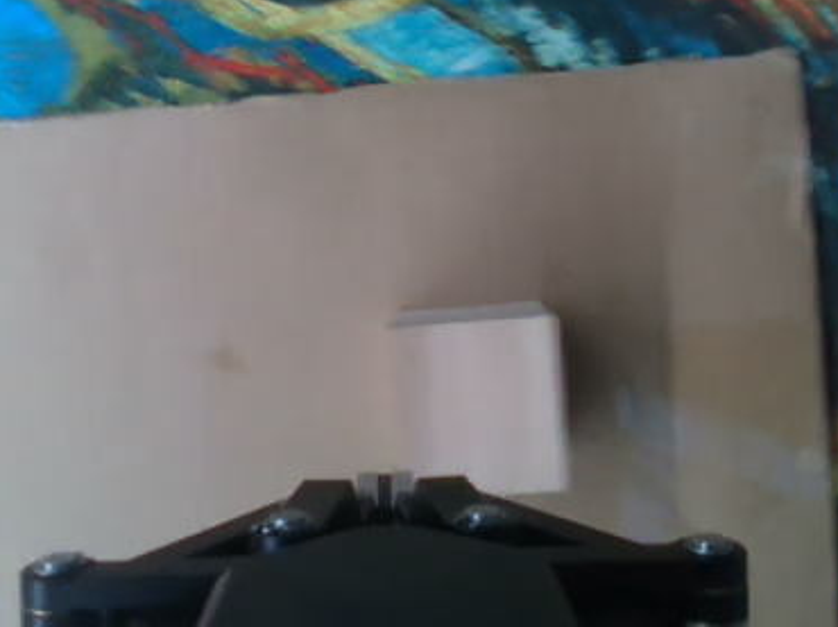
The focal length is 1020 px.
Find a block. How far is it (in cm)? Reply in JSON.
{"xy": [479, 354], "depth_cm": 34.8}
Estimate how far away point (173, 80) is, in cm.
41.2
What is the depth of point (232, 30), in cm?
41.2
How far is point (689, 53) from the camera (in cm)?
40.9
